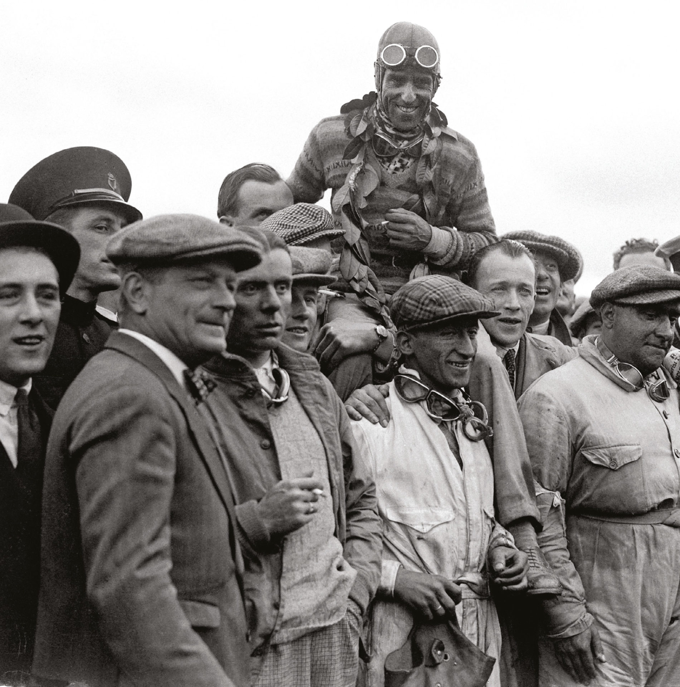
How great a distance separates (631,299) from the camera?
4988mm

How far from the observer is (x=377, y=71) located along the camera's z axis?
546 centimetres

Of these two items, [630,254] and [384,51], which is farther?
[630,254]

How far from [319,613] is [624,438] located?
85.2 inches

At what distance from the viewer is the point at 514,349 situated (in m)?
5.29

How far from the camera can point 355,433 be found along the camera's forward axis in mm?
4141

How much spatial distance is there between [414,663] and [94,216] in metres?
2.23

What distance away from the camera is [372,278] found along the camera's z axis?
5207mm

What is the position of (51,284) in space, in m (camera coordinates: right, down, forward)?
(-0.93, -0.19, 3.19)

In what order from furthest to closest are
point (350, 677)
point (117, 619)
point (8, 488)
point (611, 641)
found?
point (611, 641) > point (350, 677) > point (8, 488) > point (117, 619)

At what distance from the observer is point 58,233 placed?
3205 mm

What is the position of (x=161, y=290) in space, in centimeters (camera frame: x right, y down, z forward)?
(-47, -14, 258)

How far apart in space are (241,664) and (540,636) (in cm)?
233

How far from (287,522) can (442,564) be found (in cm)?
117

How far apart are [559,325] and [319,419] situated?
345 centimetres

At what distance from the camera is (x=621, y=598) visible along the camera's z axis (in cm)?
468

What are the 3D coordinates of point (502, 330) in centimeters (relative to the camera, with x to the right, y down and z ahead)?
(85, -7, 518)

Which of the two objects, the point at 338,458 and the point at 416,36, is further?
the point at 416,36

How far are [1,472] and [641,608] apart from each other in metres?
3.16

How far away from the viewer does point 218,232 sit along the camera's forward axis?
2.59 meters

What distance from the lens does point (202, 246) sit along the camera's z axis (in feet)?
8.36

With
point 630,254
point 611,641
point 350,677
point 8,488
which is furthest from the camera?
point 630,254

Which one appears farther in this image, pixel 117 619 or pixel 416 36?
pixel 416 36
